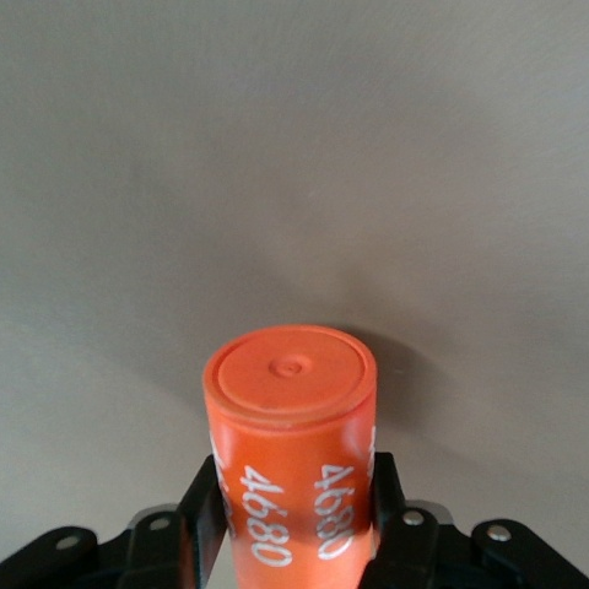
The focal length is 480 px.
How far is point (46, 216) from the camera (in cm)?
16.8
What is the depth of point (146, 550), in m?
0.103
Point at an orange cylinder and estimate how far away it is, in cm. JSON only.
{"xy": [290, 389], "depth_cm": 11.8}
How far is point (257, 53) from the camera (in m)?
0.128
